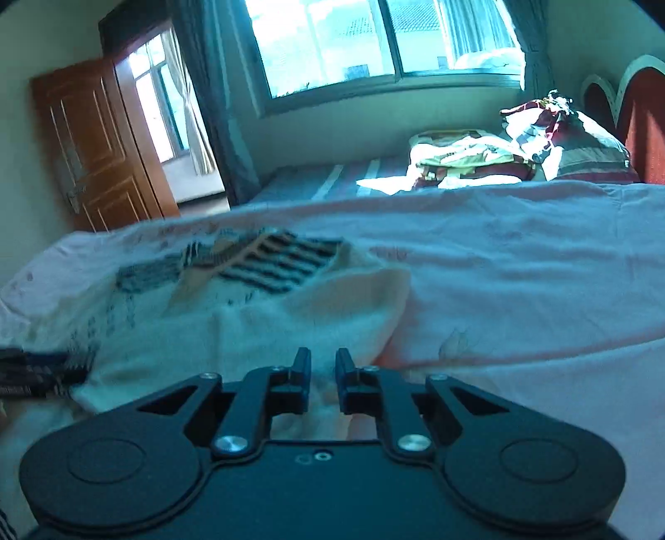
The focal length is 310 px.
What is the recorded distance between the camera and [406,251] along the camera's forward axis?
284 millimetres

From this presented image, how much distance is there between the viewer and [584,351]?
0.478 ft

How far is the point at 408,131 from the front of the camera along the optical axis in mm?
1596

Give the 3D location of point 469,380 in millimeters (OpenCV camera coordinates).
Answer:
(86, 58, 163)

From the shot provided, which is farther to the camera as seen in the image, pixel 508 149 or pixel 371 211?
pixel 508 149

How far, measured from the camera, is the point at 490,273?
23.5 cm

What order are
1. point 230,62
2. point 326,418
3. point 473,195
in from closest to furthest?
point 326,418 < point 473,195 < point 230,62

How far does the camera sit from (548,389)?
0.452ft

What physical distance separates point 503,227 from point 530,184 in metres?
0.13

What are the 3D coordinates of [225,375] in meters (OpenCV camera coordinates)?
(-0.068, 0.064, 0.200)

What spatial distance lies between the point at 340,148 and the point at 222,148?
0.75 meters

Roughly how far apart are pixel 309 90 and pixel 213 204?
6.624ft

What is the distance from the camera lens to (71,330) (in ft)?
1.01

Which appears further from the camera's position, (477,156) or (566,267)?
(477,156)

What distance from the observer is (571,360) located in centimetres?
14.5

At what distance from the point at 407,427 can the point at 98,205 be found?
2500 millimetres

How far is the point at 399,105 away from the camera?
1527 mm

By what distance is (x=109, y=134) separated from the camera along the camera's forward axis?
178.5 cm

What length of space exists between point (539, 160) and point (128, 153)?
2710mm

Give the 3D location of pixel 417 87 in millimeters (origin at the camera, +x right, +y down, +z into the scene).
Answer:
(529, -1100, 1446)

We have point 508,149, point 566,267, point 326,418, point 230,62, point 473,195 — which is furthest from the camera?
point 230,62

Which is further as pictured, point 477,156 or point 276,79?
point 276,79

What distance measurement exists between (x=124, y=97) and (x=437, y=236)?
276.9 cm
